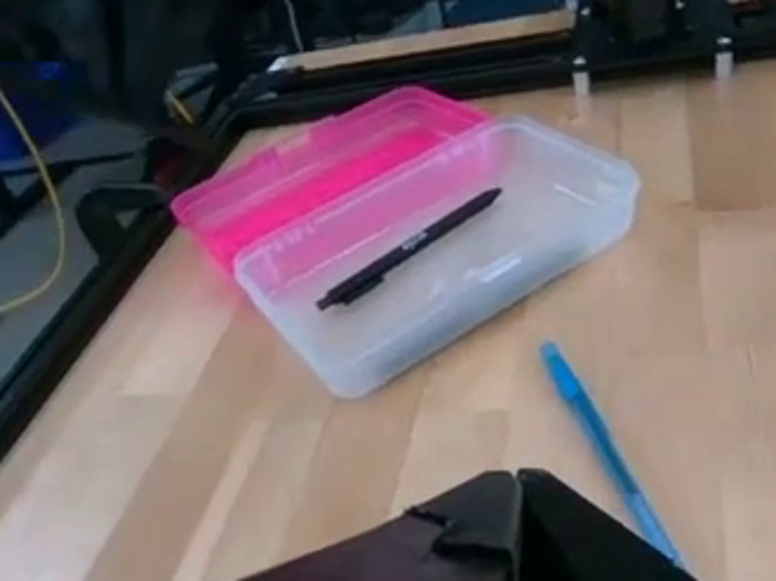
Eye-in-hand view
Which one are the fingertips closer to: the blue pen at pixel (567, 384) or the black pen at pixel (358, 285)?
blue pen
Forward distance along the tool axis, fingertips to the box at pixel (537, 252)? Use cm. Just the number.
31.4
In which lateral direction, left or right, does the box at pixel (537, 252) sit relative to the gripper?
right
